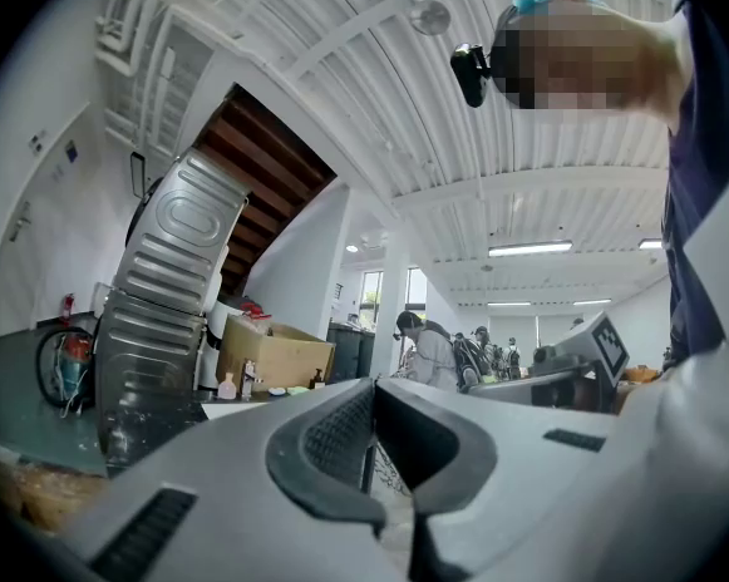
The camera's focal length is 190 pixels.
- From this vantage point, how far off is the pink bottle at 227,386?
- 650 millimetres
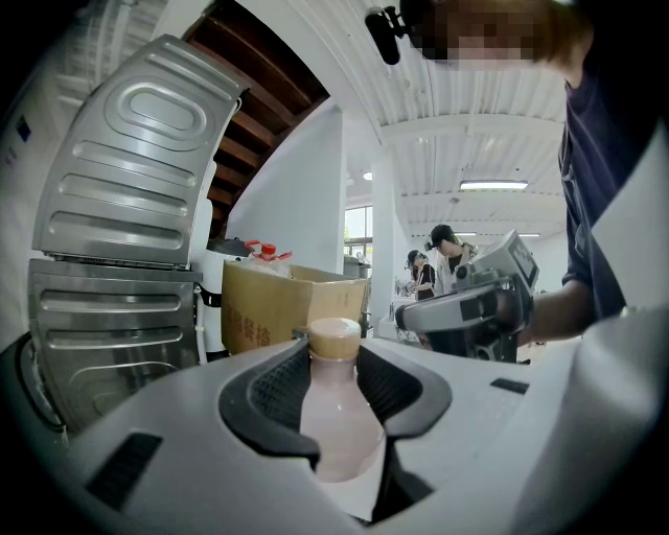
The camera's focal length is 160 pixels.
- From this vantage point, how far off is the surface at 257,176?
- 1675 millimetres
